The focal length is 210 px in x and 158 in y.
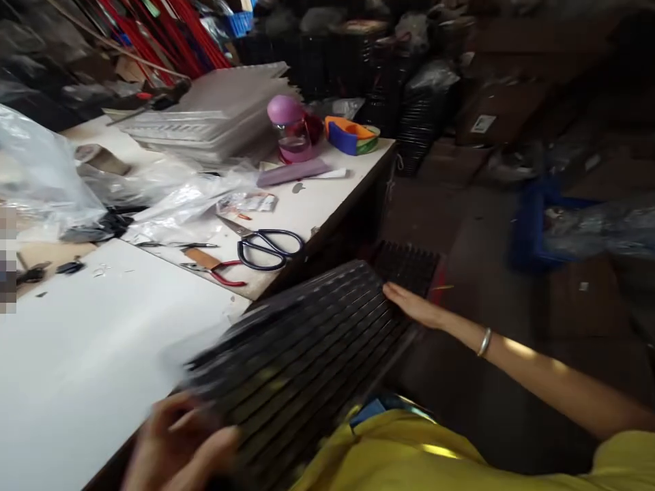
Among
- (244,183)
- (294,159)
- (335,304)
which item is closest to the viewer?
(335,304)

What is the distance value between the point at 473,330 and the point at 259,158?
0.597m

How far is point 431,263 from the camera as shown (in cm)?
62.0

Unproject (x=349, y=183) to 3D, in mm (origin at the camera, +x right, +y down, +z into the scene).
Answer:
(44, -171, 436)

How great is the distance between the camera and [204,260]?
347 mm

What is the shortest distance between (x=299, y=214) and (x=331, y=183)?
0.123m

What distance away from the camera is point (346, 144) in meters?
0.481

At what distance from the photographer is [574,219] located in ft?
3.315

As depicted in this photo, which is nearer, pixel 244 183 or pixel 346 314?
pixel 346 314

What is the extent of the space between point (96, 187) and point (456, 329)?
2.460 feet

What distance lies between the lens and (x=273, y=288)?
12.41 inches

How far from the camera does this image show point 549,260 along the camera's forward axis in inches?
35.27

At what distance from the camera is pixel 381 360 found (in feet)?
1.043

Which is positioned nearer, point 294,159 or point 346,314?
point 346,314

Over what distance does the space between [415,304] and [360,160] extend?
1.376ft

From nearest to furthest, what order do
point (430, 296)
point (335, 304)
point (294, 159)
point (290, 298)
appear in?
point (290, 298) → point (335, 304) → point (294, 159) → point (430, 296)

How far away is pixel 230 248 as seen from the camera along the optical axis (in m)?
0.358

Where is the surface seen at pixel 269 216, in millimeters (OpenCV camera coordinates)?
(-107, -71, 398)

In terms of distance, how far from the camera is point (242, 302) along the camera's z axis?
289 millimetres

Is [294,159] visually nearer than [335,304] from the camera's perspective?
No

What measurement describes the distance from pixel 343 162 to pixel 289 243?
0.300 meters

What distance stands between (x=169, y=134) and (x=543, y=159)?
188.9 cm

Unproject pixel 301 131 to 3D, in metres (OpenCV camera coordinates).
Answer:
(-0.057, -0.329, 0.460)
